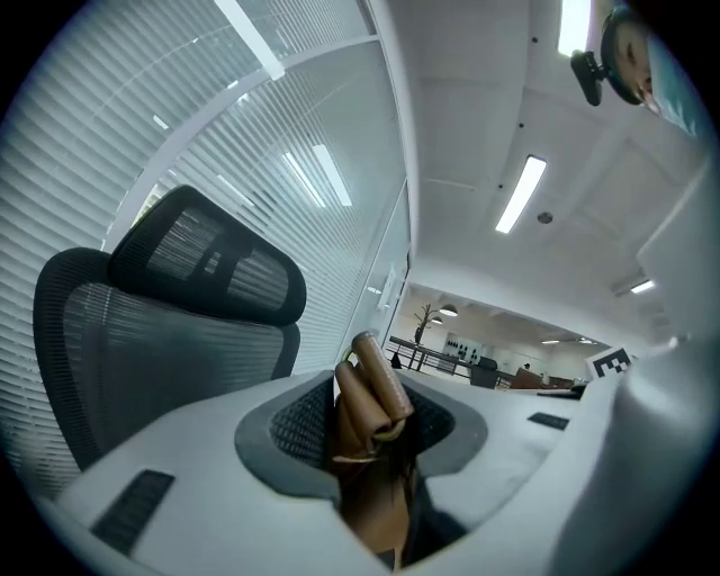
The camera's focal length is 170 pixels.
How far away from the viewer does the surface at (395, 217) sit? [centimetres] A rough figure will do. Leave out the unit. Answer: 143
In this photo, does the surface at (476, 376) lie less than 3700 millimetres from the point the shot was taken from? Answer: Yes.
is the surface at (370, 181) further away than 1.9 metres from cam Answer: No.
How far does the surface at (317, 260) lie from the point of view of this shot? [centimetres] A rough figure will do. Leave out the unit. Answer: 66
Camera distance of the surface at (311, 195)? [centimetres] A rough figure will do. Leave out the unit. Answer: 52
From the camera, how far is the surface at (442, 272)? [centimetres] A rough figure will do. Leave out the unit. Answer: 328
